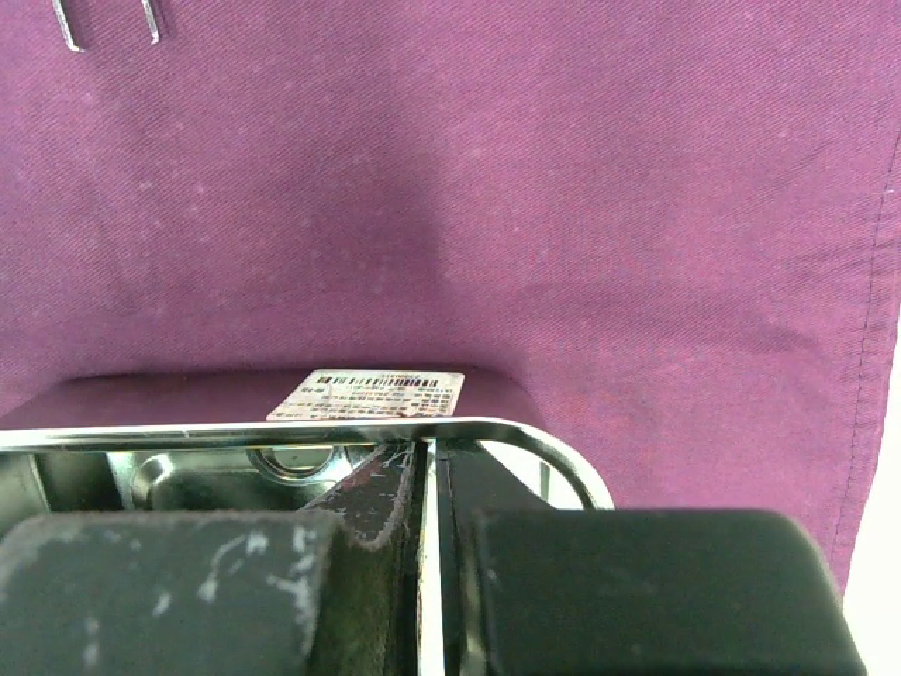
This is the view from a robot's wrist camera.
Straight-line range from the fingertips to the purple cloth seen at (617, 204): 7 cm.
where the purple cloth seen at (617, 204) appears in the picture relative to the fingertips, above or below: Above.
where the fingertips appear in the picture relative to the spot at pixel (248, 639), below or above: Above.
